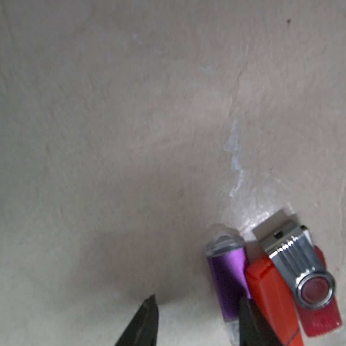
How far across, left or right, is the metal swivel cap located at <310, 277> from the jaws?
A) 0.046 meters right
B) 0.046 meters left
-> A)
